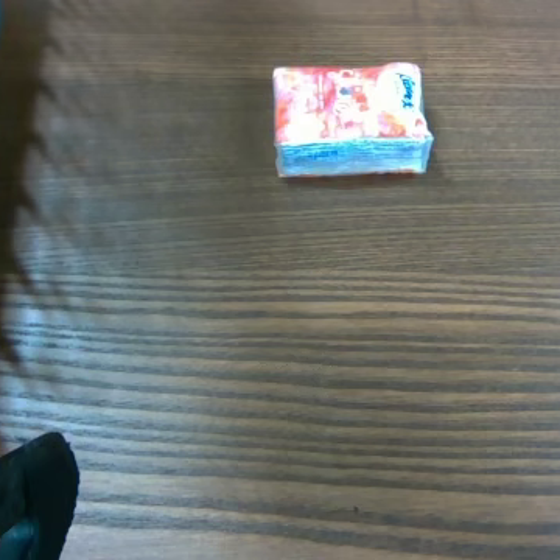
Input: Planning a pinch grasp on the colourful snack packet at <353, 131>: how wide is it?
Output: 6.9 centimetres.
